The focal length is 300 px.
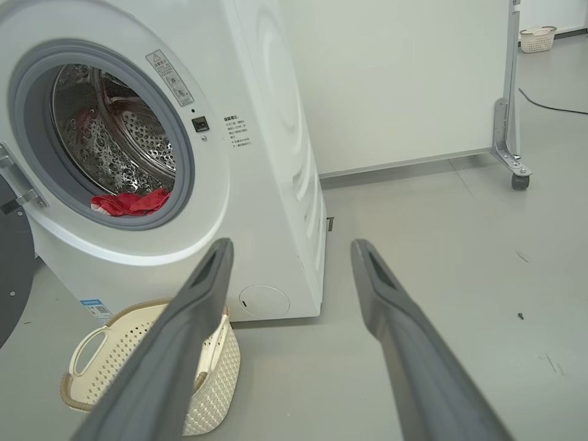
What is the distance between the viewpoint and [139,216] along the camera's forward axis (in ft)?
1.715

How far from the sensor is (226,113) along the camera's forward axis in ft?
1.240

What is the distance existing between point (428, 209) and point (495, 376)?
45.9 cm

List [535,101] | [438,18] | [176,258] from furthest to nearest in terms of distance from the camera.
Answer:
[535,101] → [438,18] → [176,258]

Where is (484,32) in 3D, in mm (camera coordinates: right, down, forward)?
(456, -449, 722)

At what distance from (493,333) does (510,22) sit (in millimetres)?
707

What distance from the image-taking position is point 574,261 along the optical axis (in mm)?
576

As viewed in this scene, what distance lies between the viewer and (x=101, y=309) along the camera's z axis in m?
0.645

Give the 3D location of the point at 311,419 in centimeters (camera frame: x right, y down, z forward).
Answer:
(2.6, 30.1, 45.5)

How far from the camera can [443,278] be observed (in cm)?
62.3

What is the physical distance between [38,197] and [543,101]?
1661 mm

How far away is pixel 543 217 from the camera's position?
69.3cm

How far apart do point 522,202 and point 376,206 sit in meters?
0.349

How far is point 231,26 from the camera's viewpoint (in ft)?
1.081

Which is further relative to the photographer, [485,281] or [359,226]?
[359,226]

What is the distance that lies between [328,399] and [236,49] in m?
0.510

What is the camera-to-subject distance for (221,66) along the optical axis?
349 mm

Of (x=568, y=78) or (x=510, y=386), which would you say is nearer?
(x=510, y=386)

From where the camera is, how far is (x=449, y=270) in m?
0.635

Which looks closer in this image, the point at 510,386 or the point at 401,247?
the point at 510,386

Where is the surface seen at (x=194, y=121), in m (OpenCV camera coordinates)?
(-0.136, -0.135, 0.403)

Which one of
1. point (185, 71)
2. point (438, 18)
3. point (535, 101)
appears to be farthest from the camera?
point (535, 101)

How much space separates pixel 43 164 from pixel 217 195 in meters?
0.309
